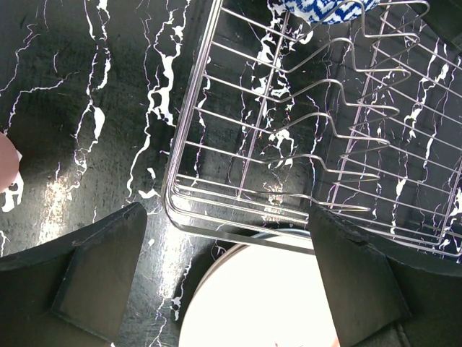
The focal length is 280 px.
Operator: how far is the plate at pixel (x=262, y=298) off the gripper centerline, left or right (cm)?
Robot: right by 3.5 centimeters
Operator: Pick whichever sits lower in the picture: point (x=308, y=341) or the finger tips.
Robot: point (x=308, y=341)
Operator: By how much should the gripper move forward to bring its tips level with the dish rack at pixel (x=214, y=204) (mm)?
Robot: 83 millimeters
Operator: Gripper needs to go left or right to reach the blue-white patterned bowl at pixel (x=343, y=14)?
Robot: right
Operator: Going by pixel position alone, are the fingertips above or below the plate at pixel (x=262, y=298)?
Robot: above
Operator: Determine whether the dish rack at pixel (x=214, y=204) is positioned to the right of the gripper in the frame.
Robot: no
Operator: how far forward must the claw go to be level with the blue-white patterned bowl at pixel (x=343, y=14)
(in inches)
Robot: 6.9 inches
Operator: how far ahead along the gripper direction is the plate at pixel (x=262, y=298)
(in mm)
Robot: 14 millimeters
